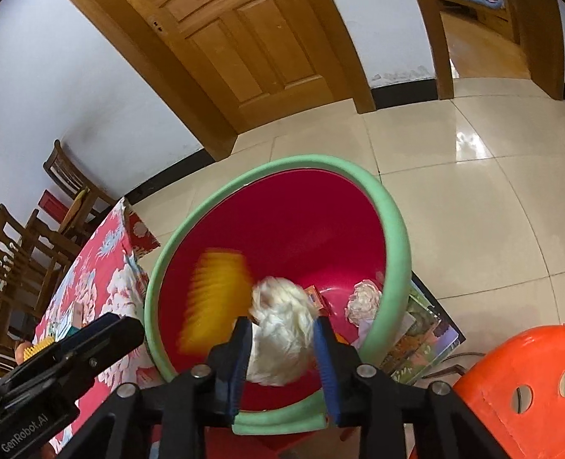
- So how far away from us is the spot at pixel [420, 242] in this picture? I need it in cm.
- Looking through the camera, the spot at pixel [420, 242] is about 67.9 centimetres away.
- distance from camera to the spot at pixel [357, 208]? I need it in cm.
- Measured from the camera, the spot at pixel [357, 208] is 23.0 centimetres away.
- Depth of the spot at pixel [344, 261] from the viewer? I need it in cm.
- Seen from the camera, the spot at pixel [344, 261] lies at a depth of 36.4 centimetres.
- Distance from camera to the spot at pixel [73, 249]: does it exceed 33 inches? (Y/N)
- Y.
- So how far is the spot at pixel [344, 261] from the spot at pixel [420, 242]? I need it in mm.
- The spot at pixel [344, 261] and the spot at pixel [420, 242] sit about 450 millimetres from each other.
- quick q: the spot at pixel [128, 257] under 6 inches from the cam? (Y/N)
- N.
